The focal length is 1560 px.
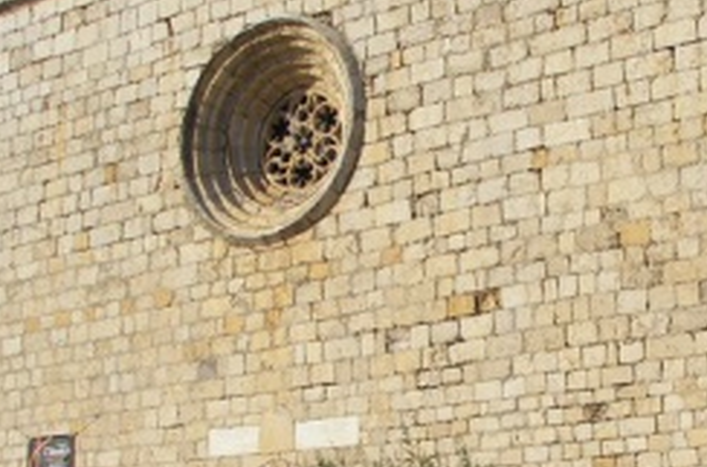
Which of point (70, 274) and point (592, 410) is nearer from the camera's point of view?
point (592, 410)

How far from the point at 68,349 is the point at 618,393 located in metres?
5.90

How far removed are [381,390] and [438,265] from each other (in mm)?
1123

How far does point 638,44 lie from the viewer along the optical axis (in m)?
11.9

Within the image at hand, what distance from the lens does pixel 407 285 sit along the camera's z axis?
12.8 m

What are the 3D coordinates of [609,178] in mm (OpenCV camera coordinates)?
(1960, -423, 11865)

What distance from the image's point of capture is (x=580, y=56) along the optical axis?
481 inches

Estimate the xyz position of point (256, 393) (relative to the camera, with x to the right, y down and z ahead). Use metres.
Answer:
(-0.83, 1.37, 13.53)

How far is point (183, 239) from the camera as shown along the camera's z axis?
47.4 feet

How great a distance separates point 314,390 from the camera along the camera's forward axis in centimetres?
1316

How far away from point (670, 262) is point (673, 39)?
1.72 metres

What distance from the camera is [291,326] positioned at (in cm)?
1347

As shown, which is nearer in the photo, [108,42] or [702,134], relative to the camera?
[702,134]

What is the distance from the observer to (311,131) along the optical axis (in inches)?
566

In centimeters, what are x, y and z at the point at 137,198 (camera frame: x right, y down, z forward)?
(-202, -32, 1494)

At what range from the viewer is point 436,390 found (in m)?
12.4

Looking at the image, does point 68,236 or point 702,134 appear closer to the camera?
point 702,134

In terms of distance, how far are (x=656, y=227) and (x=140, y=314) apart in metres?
5.26

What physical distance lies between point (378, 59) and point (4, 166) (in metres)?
4.65

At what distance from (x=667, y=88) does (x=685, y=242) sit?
3.95 feet

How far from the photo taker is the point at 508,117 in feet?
41.0
